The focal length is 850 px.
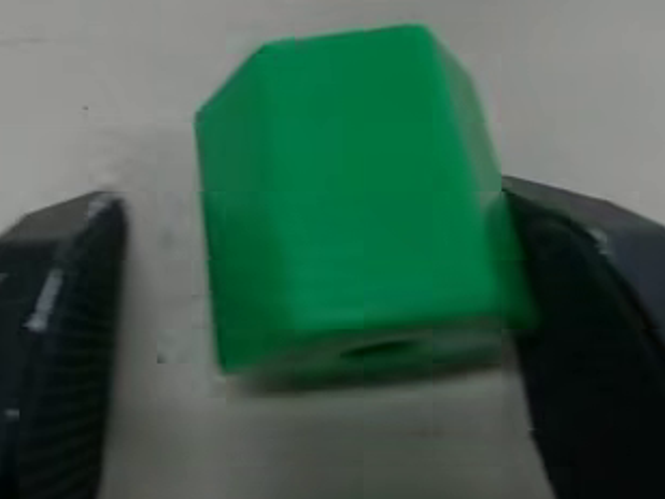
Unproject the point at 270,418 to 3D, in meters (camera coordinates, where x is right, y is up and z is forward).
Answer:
(-0.007, -0.019, 0.098)

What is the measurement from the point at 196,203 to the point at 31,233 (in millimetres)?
25

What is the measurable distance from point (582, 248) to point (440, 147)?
16mm

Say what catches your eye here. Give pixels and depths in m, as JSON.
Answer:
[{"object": "green block", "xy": [354, 201], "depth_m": 0.082}]

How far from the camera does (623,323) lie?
0.073 metres

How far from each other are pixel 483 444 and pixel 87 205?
53 mm

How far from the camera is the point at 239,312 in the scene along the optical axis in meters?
0.084

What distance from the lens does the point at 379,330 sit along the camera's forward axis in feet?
0.259

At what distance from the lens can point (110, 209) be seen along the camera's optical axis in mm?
98

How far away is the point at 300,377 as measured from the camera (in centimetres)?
9.6

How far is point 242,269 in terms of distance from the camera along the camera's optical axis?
0.276ft

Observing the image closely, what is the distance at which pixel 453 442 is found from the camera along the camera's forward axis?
9.9 centimetres

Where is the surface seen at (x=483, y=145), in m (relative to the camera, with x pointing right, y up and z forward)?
(0.016, 0.012, 0.095)

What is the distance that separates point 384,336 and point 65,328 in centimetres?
3.0

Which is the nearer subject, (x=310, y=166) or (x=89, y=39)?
(x=310, y=166)

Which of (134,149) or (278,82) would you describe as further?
(134,149)

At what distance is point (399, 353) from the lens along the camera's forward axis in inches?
3.57
